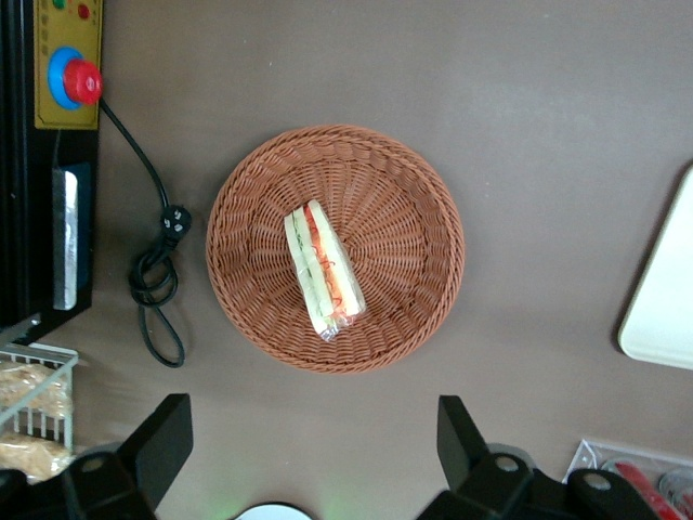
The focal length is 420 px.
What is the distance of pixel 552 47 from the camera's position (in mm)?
453

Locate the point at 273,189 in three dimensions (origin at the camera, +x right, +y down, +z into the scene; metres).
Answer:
(-0.089, -0.090, 0.494)

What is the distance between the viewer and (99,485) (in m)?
0.096

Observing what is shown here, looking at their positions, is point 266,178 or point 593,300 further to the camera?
point 593,300

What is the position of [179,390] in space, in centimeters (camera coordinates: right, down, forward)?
(-24.5, 18.0, 60.3)

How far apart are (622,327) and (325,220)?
1.336 ft

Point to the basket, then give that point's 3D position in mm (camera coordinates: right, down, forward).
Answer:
(412,217), at (74, -57, 498)

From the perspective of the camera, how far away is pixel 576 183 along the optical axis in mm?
496

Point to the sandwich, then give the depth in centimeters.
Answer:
[323,272], 43.9 centimeters

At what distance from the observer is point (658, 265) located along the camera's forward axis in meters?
0.519

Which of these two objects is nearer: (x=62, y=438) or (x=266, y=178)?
(x=266, y=178)

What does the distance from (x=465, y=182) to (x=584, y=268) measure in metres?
0.190

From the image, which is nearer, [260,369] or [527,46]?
[527,46]

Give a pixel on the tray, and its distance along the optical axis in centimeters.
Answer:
[661, 314], 53.8 centimeters

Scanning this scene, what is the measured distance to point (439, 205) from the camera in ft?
1.472

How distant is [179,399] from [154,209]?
17.35 inches

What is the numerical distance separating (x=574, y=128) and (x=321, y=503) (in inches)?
24.99

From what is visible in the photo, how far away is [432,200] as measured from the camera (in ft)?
1.499

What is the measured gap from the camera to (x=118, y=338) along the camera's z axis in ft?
1.906

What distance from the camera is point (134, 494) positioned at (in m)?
0.087
